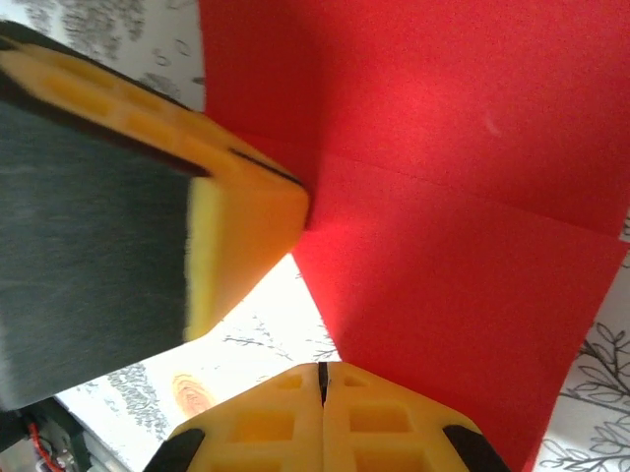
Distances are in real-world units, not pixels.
How far are the spot at 563,281 and the spot at 56,350 from each other? Round it. Spell it out.
Answer: nine centimetres
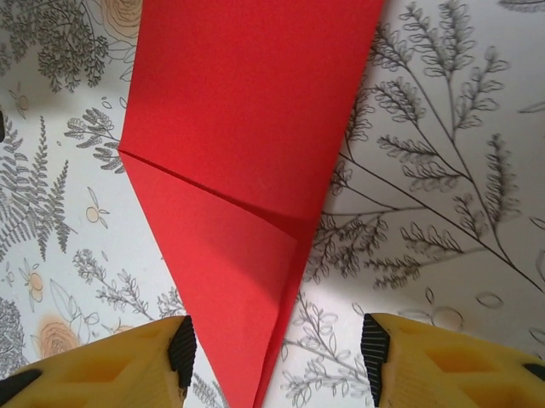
How far are the spot at 169,39 and the spot at 282,371 from each other? Round it. Spell it out.
Answer: fourteen centimetres
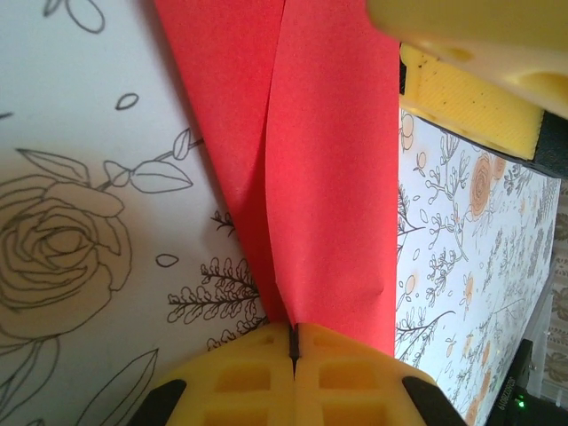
How far are the spot at 324,266 and the spot at 540,139 from each other? Round it. Spell it out.
Answer: eight centimetres
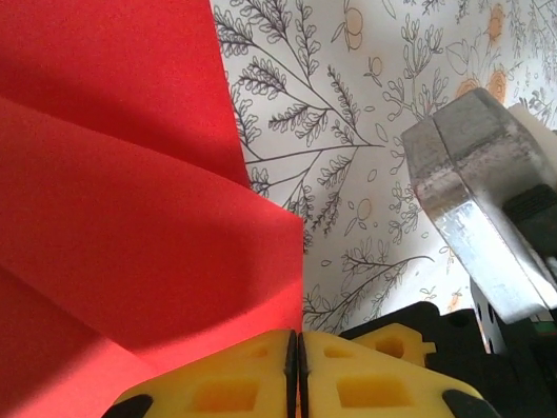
How far are the spot at 285,144 and the spot at 45,416 from each other? Round it. Spell it out.
Answer: nine centimetres
